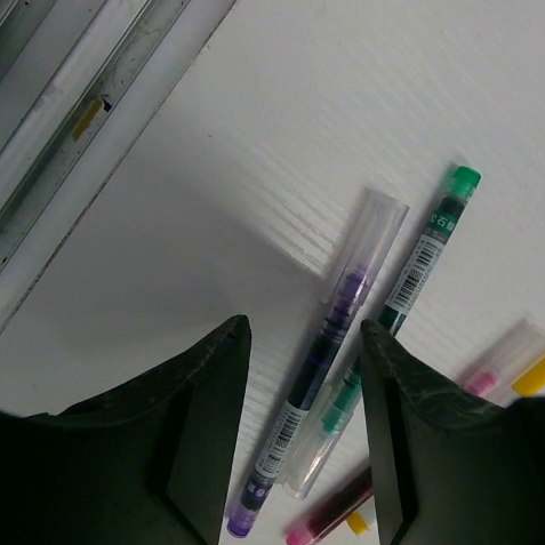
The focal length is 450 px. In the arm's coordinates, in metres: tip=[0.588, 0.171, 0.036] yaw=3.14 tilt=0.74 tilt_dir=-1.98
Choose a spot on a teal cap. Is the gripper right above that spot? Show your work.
Teal cap: at (461, 183)
Where the gripper would land: (291, 317)
Offset right in the picture ≈ 0.062 m
Offset up in the picture ≈ 0.047 m
Picture right, in the arm's axes = (cos(yaw), sin(yaw)) = (cos(3.14), sin(3.14)) = (-1.000, 0.002)
Picture up, in the arm's axes = (-sin(yaw), cos(yaw)) = (-0.002, -1.000)
Move = offset right × picture right + offset up × picture up = 0.062 × (-1.000, 0.002) + 0.047 × (-0.002, -1.000) = (-0.062, -0.047) m
New position = tip + move = (0.588, 0.171) + (-0.062, -0.047) = (0.526, 0.124) m
Distance to move = √((-0.062)² + (-0.047)²) = 0.078 m
Lined up (within 0.02 m)? 0.078 ≥ 0.02, so no
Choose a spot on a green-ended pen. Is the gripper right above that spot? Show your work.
Green-ended pen: at (311, 454)
Where the gripper would land: (291, 317)
Offset right in the picture ≈ 0.006 m
Offset up in the picture ≈ -0.057 m
Picture right, in the arm's axes = (cos(yaw), sin(yaw)) = (cos(3.14), sin(3.14)) = (-1.000, 0.002)
Picture up, in the arm's axes = (-sin(yaw), cos(yaw)) = (-0.002, -1.000)
Move = offset right × picture right + offset up × picture up = 0.006 × (-1.000, 0.002) + (-0.057) × (-0.002, -1.000) = (-0.006, 0.057) m
New position = tip + move = (0.588, 0.171) + (-0.006, 0.057) = (0.582, 0.228) m
Distance to move = √((-0.006)² + 0.057²) = 0.057 m
Lined up (within 0.02 m)? 0.057 ≥ 0.02, so no
